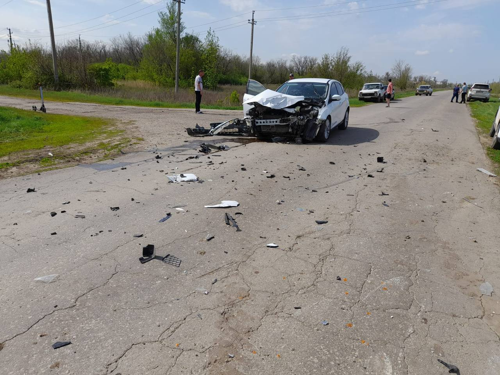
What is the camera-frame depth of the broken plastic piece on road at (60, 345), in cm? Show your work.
Opposite edges: (52, 347), (70, 341)
Real span parallel to the image plane: about 13.7 cm
Apparent span = sqrt((70 - 52)^2 + (347 - 341)^2) = 19 px
Focal length: about 350 px
Distance = focal length * real span / apparent span = 350 * 13.7 / 19 = 252.4 cm
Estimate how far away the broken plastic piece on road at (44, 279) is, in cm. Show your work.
Opposite edges: (34, 280), (58, 276)
Real span parallel to the image plane: about 23.5 cm
Apparent span = sqrt((58 - 34)^2 + (280 - 276)^2) = 24 px
Distance = focal length * real span / apparent span = 350 * 23.5 / 24 = 342.7 cm
